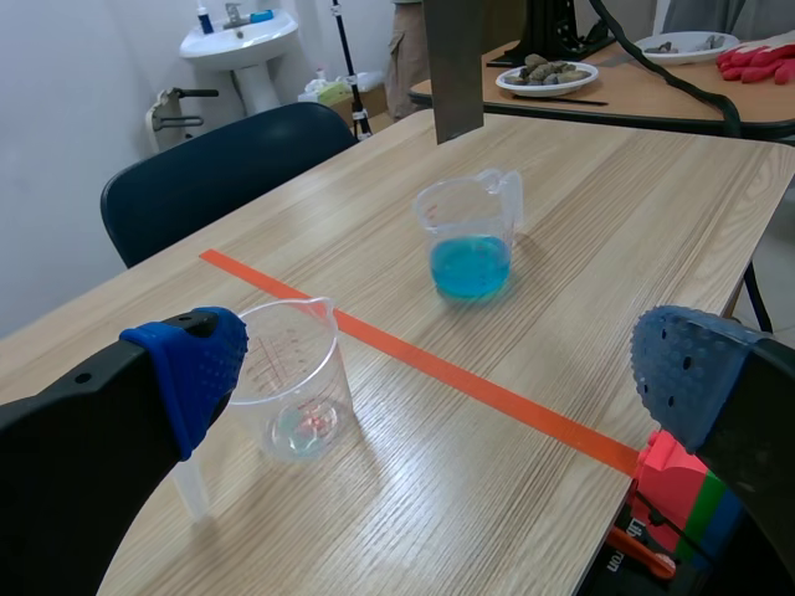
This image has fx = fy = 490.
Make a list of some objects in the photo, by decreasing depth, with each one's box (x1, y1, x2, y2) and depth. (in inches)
- cardboard box: [329, 86, 388, 127], 91.6 in
- white sink: [180, 9, 298, 71], 86.5 in
- black tripod: [332, 0, 373, 140], 83.9 in
- white plate: [636, 31, 739, 66], 37.3 in
- stone: [524, 53, 548, 71], 34.8 in
- stone: [529, 63, 555, 82], 34.0 in
- stone: [558, 70, 589, 83], 32.7 in
- white plate: [496, 62, 599, 97], 32.5 in
- red glove: [717, 31, 795, 84], 30.2 in
- black chair: [101, 103, 357, 267], 27.1 in
- clear plastic measuring cup: [414, 169, 523, 298], 15.8 in
- orange tape strip: [201, 250, 638, 477], 12.5 in
- clear plastic measuring cup: [230, 298, 354, 461], 11.2 in

